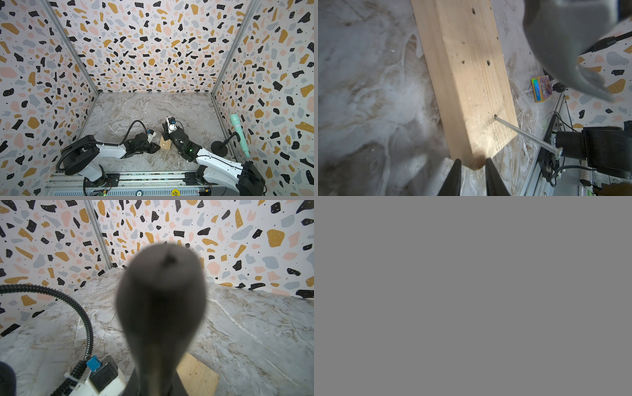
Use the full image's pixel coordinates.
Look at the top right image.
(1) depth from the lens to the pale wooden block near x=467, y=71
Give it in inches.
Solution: 3.7 in
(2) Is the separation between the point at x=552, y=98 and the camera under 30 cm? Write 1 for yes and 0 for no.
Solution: 0
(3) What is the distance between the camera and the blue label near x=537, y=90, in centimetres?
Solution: 27.6 cm
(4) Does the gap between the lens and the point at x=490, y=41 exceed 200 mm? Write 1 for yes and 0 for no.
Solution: 0
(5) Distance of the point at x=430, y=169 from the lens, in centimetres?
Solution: 10.2 cm
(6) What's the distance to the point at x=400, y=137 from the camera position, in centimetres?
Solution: 9.0 cm
